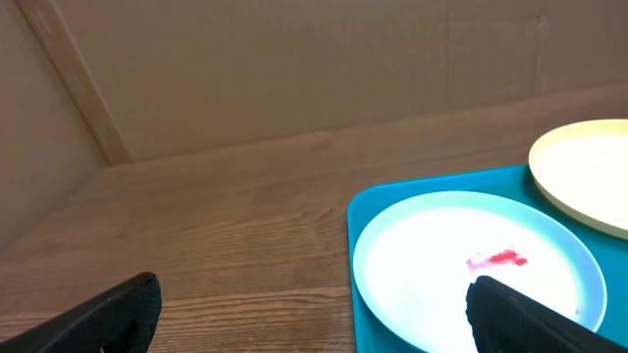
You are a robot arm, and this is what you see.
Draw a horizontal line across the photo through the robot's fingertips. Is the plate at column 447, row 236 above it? Yes.
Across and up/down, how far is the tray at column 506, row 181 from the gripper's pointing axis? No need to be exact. The sideways and vertical offset from the gripper's axis to the tray at column 506, row 181 is 22 centimeters to the right and 10 centimeters down.
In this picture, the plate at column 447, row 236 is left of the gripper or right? Pretty sure it's right.
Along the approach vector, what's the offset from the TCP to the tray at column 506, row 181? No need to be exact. 26 centimeters ahead.
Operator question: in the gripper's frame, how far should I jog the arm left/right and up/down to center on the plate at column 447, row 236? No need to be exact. It's 13 centimeters to the right and 12 centimeters down in the gripper's frame.
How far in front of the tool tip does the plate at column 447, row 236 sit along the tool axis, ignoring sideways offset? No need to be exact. 18 centimeters forward.
